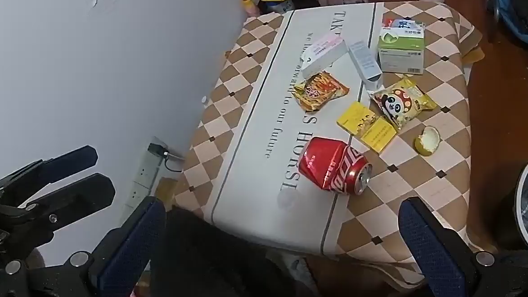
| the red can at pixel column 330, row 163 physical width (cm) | 7.6 |
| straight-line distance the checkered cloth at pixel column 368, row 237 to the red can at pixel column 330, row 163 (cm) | 12.7 |
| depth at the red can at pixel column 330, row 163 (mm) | 410 |
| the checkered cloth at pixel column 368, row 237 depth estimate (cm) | 37.1 |
